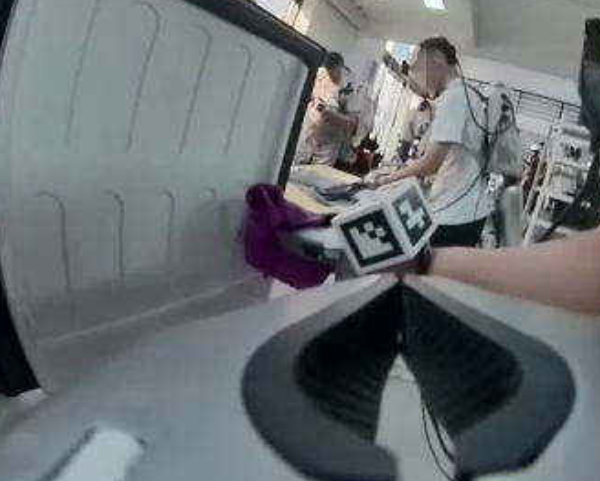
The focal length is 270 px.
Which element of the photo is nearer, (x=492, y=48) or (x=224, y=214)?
(x=224, y=214)

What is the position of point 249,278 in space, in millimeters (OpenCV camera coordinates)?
(-78, 60, 464)

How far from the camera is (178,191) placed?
31.3 centimetres

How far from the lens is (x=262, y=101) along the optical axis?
326 mm

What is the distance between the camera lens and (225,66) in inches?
10.59

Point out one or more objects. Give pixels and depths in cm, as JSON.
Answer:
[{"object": "cloth", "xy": [271, 233], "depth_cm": 37.8}]

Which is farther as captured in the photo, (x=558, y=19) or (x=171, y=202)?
(x=558, y=19)

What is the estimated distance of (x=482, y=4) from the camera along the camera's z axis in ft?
5.411

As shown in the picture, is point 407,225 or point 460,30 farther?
point 460,30

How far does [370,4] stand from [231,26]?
151.08 inches

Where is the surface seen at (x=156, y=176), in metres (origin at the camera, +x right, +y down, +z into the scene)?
(-0.150, -0.057, 0.286)

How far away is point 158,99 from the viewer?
0.245 meters

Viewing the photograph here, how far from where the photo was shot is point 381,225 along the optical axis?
0.853 feet

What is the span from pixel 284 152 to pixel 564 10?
298.5 cm

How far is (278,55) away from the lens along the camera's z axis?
300 millimetres

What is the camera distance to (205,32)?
0.234m

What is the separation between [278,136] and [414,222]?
0.725ft

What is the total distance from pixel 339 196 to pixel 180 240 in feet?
3.415
